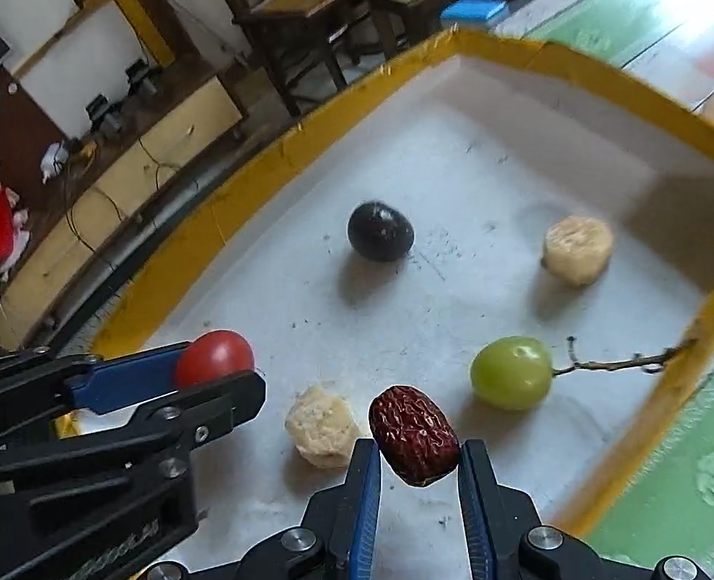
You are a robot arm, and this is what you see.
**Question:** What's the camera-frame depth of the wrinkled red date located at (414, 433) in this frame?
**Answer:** 11.3cm

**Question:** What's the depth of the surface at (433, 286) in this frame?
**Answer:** 18.2cm

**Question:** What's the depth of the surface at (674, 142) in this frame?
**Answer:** 14.8cm

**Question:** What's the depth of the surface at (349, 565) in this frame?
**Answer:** 7.0cm

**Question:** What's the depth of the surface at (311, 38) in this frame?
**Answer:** 113.8cm

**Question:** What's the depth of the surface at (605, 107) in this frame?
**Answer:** 17.0cm

